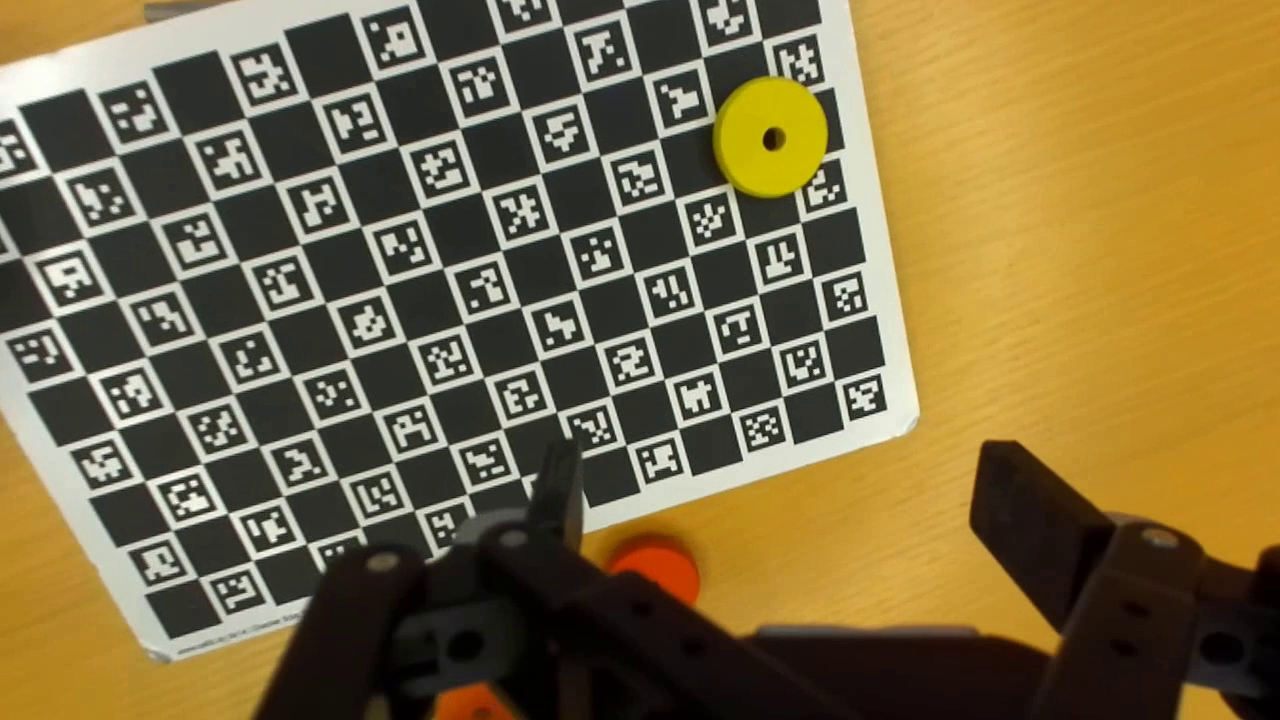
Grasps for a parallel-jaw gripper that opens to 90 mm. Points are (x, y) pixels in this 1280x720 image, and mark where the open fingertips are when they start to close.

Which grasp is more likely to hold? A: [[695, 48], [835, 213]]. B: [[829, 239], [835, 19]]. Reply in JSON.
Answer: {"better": "A", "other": "slips"}

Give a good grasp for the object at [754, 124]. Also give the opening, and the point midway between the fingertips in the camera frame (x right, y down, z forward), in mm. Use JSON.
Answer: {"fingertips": [[762, 225], [764, 43]], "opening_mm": 57, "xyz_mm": [39, -74, 240]}

